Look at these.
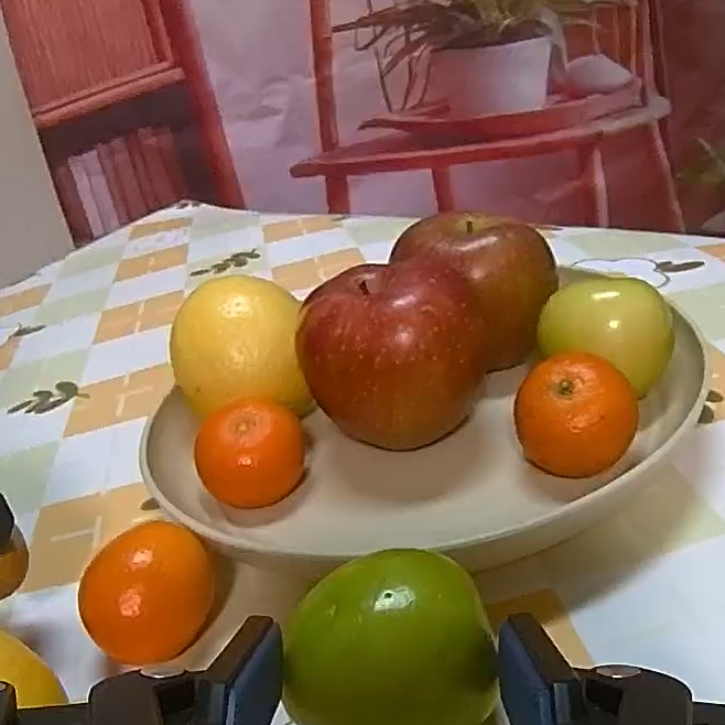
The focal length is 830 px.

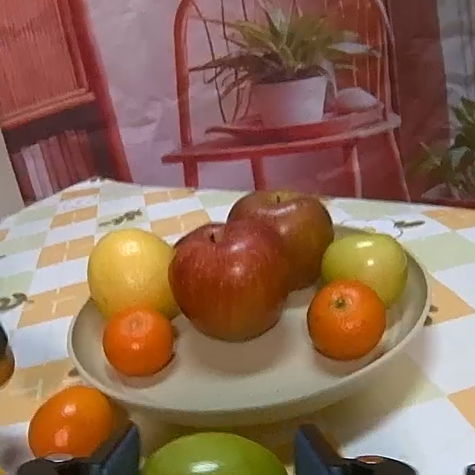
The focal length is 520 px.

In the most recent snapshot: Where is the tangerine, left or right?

left

